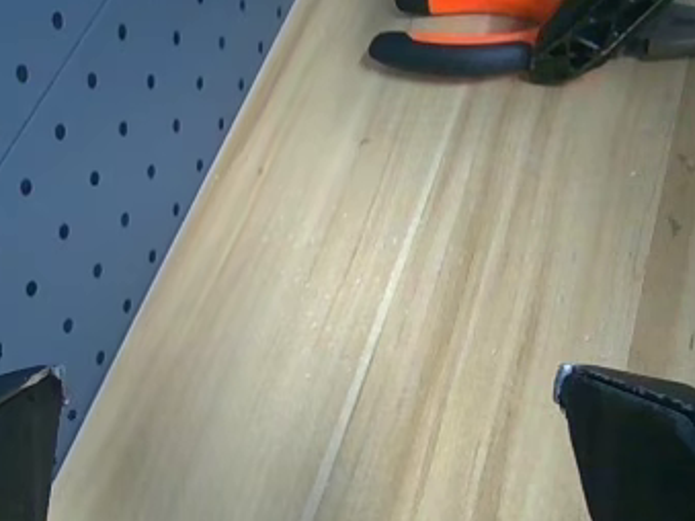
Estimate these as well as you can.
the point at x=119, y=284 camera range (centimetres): 30.2
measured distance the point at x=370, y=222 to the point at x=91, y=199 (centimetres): 10.6
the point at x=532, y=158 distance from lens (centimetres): 32.1
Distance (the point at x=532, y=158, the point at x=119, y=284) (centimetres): 16.4
